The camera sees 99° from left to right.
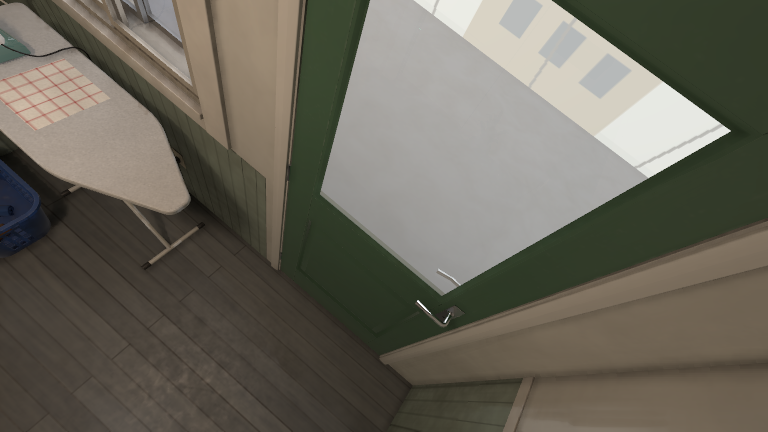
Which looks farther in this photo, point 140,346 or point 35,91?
point 140,346

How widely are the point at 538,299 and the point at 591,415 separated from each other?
0.29m

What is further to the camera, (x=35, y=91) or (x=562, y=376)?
(x=35, y=91)

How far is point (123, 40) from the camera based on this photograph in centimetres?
122.5

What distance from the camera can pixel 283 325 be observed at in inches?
73.69

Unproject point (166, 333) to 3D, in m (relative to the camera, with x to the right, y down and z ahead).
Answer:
(-1.111, 0.600, 1.691)

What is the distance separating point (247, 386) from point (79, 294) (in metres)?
0.96

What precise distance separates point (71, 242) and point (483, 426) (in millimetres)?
2160

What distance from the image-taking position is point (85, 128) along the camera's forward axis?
3.802ft

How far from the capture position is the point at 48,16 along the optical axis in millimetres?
1510

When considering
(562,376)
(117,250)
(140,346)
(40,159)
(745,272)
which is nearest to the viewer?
(745,272)

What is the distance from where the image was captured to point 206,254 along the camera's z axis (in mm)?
1923

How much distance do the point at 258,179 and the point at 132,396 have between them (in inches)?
47.85

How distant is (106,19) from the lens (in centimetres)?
121.7

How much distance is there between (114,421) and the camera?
1.48 meters

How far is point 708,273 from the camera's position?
509 millimetres

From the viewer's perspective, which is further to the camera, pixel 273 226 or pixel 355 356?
pixel 355 356

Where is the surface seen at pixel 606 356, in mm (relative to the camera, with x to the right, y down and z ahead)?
(530, 335, 789)

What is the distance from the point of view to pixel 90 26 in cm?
123.7

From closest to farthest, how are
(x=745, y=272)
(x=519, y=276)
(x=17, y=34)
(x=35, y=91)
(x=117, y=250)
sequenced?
1. (x=745, y=272)
2. (x=519, y=276)
3. (x=35, y=91)
4. (x=17, y=34)
5. (x=117, y=250)

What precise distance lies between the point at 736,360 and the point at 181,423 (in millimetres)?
1978

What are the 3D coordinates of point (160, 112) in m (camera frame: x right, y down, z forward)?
(-0.989, -0.458, 1.464)

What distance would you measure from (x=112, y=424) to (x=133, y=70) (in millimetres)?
1538
